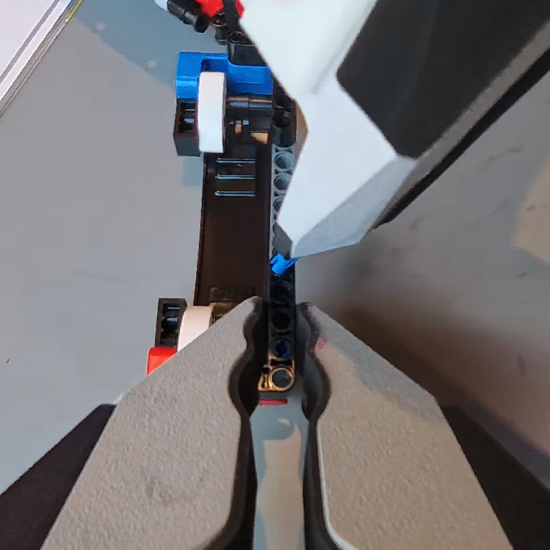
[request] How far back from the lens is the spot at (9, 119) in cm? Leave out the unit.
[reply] 22.0
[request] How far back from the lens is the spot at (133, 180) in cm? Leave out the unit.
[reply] 20.1
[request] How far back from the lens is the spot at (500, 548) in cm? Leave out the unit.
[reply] 6.5
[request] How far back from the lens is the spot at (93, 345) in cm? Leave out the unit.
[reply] 17.1
